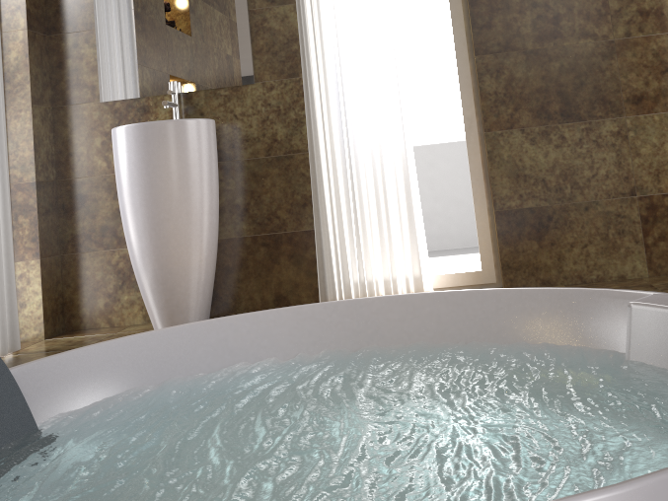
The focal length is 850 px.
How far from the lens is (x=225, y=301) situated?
4127 mm

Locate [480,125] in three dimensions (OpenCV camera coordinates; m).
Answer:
(0.69, -0.58, 3.99)

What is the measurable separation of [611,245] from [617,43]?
91 centimetres

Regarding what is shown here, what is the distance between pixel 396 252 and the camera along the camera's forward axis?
3.98 meters

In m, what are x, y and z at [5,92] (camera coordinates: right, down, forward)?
(-1.54, -0.74, 3.99)

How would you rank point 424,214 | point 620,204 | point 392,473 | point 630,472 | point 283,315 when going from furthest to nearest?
point 424,214
point 620,204
point 283,315
point 392,473
point 630,472

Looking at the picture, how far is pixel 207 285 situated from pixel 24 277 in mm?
873

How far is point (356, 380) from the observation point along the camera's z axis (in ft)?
7.15

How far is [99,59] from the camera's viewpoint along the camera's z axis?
13.5 feet

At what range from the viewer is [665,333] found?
6.50 feet

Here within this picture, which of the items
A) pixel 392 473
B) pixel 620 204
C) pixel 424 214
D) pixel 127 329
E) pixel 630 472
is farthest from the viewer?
pixel 424 214

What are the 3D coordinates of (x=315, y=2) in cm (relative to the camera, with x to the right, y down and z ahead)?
(-9, -116, 389)

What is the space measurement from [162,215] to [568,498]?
2.92 meters

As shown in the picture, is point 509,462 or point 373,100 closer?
point 509,462

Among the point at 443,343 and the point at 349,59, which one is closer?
the point at 443,343

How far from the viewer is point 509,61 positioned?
3823mm

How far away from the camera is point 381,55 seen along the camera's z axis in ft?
12.7

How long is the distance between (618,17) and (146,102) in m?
2.26

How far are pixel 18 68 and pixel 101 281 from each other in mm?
1080

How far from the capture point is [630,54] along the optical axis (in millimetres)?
3741

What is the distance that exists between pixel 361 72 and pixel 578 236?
1.23 m

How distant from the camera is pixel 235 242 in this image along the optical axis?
409 centimetres
